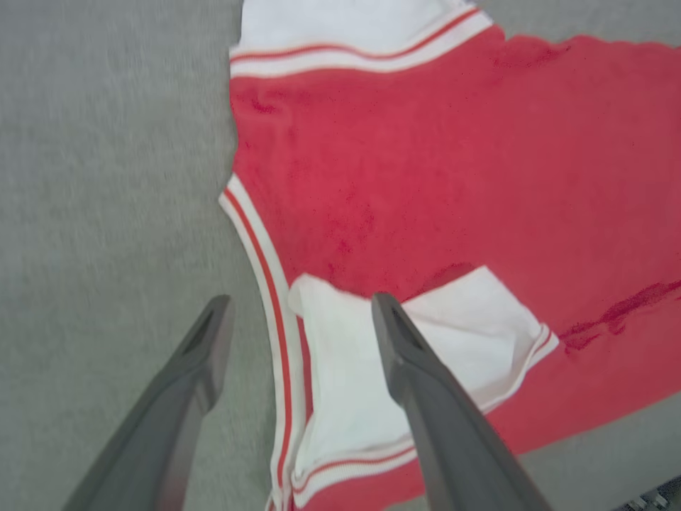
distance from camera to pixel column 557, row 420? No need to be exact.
225 mm
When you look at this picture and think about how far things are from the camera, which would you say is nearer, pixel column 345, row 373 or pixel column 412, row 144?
pixel column 345, row 373
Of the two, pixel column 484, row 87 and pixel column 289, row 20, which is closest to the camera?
pixel column 289, row 20
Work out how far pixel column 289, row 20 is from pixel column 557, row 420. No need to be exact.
286 mm
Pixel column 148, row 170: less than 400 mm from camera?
yes
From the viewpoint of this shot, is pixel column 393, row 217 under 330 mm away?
yes
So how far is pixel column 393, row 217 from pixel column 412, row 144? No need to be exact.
44 mm
